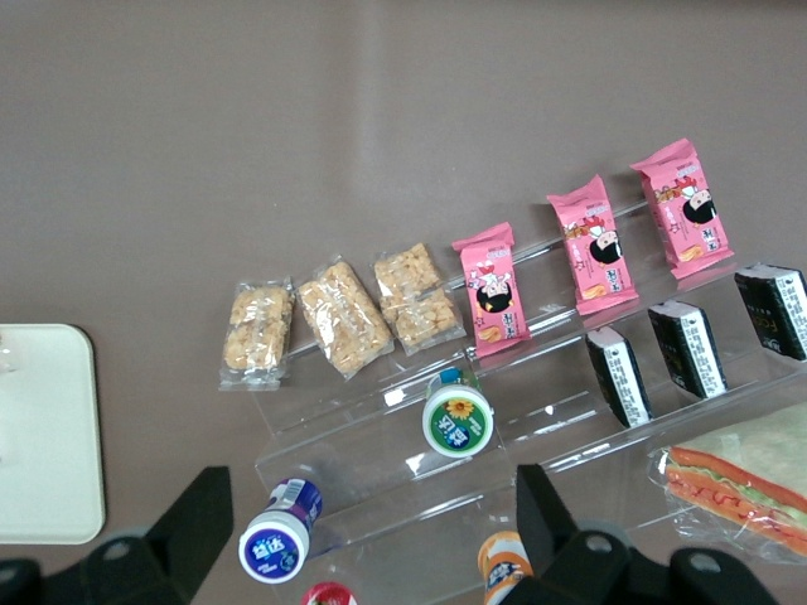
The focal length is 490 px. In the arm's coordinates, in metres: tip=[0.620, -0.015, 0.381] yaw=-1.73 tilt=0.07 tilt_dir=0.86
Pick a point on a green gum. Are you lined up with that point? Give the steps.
Green gum: pixel (457, 417)
Spot straight below the gripper: (421, 326)
Offset right in the picture ≈ 0.031 m
Offset up in the picture ≈ -0.057 m
Picture right, in the arm's axes = (cos(yaw), sin(yaw)) = (cos(-1.73), sin(-1.73)) = (-0.159, -0.987)
Picture up, in the arm's axes = (-sin(yaw), cos(yaw)) = (0.987, -0.159)
Move = offset right × picture right + offset up × picture up = 0.031 × (-0.159, -0.987) + (-0.057) × (0.987, -0.159) = (-0.061, -0.022) m
Goal = tip + move = (0.620, -0.015) + (-0.061, -0.022) = (0.559, -0.037) m
Length of the move = √((-0.061)² + (-0.022)²) = 0.065 m
Lined up (within 0.02 m)? 0.065 ≥ 0.02, so no
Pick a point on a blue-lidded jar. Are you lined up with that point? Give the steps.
Blue-lidded jar: pixel (279, 546)
Spot straight below the gripper: (421, 326)
Offset right in the picture ≈ -0.113 m
Offset up in the picture ≈ -0.164 m
Picture right, in the arm's axes = (cos(yaw), sin(yaw)) = (cos(-1.73), sin(-1.73)) = (-0.159, -0.987)
Picture up, in the arm's axes = (-sin(yaw), cos(yaw)) = (0.987, -0.159)
Move = offset right × picture right + offset up × picture up = -0.113 × (-0.159, -0.987) + (-0.164) × (0.987, -0.159) = (-0.144, 0.138) m
Goal = tip + move = (0.620, -0.015) + (-0.144, 0.138) = (0.476, 0.123) m
Length of the move = √((-0.144)² + 0.138²) = 0.199 m
Lined up (within 0.02 m)? 0.199 ≥ 0.02, so no
